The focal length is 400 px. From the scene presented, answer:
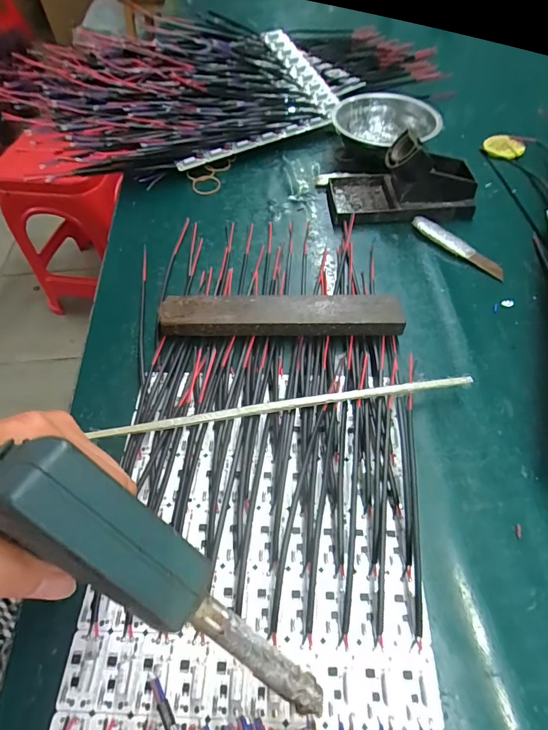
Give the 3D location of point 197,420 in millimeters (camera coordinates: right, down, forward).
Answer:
(-54, 39, 279)

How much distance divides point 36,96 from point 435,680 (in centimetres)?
62.5

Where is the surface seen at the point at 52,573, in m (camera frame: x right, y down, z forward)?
(-0.099, 0.093, 0.177)

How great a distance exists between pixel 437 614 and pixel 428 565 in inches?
0.99

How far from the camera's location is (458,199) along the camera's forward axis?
413 mm

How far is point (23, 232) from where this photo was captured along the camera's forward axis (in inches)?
41.14

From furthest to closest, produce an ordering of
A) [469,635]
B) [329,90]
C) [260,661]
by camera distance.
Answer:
[329,90] → [469,635] → [260,661]

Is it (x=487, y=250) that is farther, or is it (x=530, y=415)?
(x=487, y=250)

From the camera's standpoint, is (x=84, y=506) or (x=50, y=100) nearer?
(x=84, y=506)

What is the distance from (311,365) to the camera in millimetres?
319

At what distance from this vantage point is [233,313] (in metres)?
0.331

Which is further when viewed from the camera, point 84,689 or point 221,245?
point 221,245

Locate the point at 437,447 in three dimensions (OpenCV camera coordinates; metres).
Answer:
(0.117, 0.059, 0.284)

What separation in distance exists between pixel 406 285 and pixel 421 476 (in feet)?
0.605

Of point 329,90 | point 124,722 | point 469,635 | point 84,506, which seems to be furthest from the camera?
point 329,90

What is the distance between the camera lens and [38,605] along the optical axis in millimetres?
232

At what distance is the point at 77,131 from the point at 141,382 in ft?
1.036

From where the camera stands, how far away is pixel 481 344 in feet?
1.091

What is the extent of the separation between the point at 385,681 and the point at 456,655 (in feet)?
0.141

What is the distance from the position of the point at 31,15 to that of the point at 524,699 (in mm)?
2693

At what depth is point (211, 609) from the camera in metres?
0.159

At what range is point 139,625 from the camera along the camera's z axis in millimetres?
225

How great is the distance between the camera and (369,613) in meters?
0.227
